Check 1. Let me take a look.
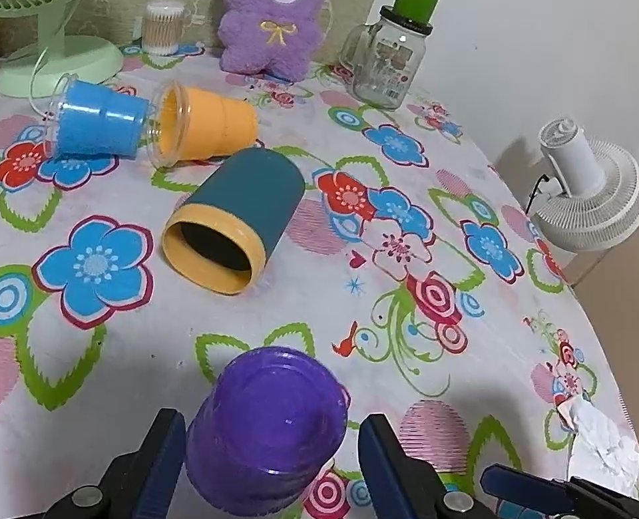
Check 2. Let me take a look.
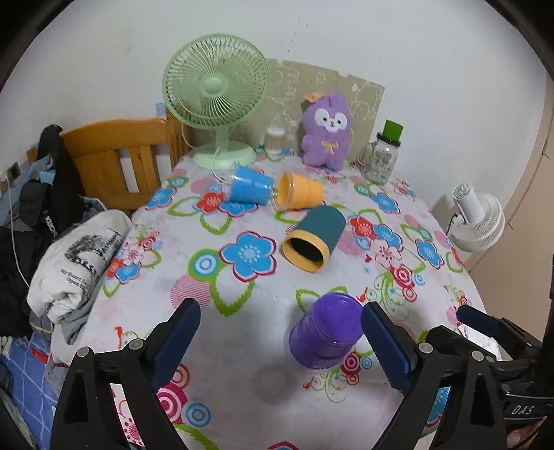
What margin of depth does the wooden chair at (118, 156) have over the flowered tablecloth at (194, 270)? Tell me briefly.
My estimate is 280 mm.
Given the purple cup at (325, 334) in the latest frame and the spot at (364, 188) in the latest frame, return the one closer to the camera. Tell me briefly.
Going with the purple cup at (325, 334) in the latest frame.
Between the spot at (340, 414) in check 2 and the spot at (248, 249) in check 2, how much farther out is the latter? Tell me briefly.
Around 154 mm, I think.
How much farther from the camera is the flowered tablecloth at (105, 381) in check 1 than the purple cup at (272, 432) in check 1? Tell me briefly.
Just about 64 mm.
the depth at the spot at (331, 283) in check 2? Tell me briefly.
About 295 mm.
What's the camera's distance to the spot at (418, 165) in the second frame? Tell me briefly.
The spot at (418, 165) in the second frame sits about 647 mm away.
